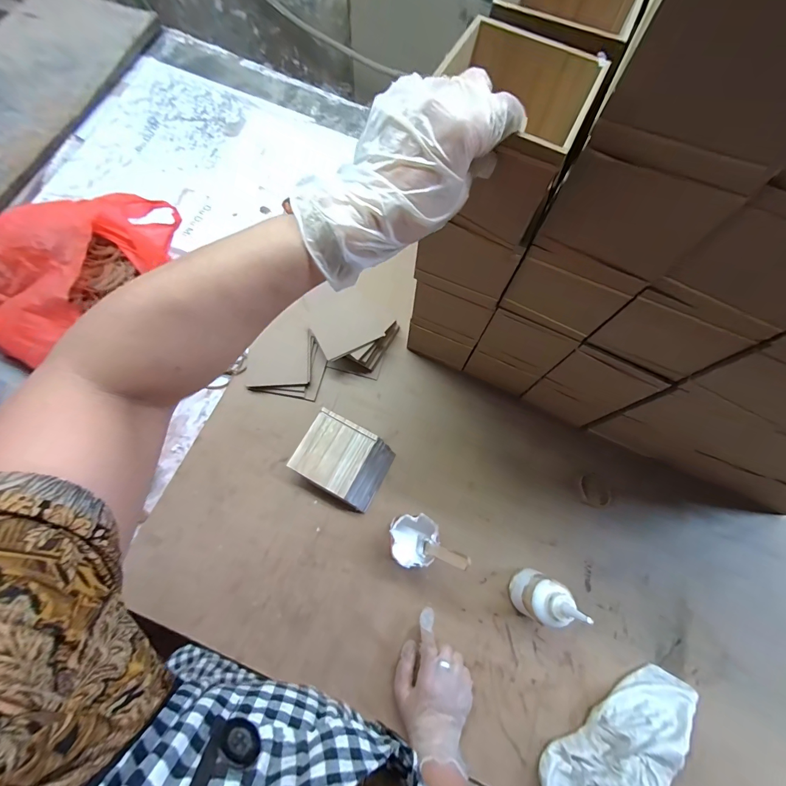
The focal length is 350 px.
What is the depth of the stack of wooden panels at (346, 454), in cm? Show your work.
Opposite edges: (304, 435), (382, 483)
Actual span ≈ 14.8 cm
Span in pixels = √((382 - 304)² + (483 - 435)²) = 92 px
Distance = focal length · actual span / span in pixels = 350 · 14.8 / 92 = 56.3 cm
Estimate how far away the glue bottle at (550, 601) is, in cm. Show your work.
Opposite edges: (509, 582), (592, 625)
Actual span ≈ 12.3 cm
Span in pixels = √((592 - 509)² + (625 - 582)²) = 93 px
Distance = focal length · actual span / span in pixels = 350 · 12.3 / 93 = 46.3 cm
